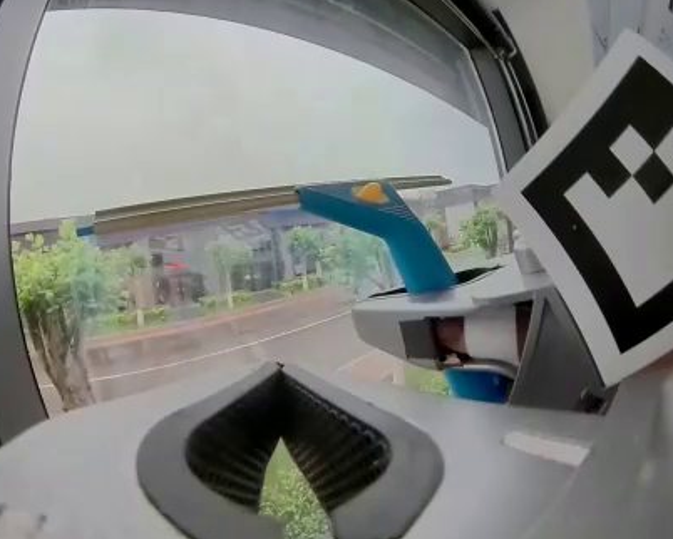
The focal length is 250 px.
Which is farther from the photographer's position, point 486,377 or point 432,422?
point 486,377

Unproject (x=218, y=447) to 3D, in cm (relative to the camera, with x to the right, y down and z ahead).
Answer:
(-3.4, 5.7, 6.5)

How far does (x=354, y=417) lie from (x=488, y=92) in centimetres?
71.9

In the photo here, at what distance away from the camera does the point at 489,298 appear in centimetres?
8.7

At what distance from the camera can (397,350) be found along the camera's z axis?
0.425 ft

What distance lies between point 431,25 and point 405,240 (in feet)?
1.776

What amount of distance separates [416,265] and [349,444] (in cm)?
10.0

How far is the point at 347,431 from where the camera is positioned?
7.4cm

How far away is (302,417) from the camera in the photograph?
9.1 centimetres

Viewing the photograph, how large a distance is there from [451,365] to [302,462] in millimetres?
76

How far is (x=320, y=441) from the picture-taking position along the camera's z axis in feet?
0.278

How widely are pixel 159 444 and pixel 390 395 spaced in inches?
2.85

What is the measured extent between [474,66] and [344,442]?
76.4 centimetres

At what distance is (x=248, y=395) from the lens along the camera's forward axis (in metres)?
0.082

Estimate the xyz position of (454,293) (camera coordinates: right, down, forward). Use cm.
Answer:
(5.5, 1.2, 11.8)

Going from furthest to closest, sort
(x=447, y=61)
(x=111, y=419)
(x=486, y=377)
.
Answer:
(x=447, y=61)
(x=486, y=377)
(x=111, y=419)

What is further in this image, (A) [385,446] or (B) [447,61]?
(B) [447,61]

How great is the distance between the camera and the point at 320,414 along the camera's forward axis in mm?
83

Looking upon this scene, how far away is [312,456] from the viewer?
0.294ft

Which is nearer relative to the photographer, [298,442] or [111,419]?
[111,419]

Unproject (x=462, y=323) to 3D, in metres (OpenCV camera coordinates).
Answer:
(0.052, 0.022, 0.103)

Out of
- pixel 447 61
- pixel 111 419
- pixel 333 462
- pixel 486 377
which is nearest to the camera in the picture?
pixel 111 419

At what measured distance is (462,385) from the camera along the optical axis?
12.1 cm
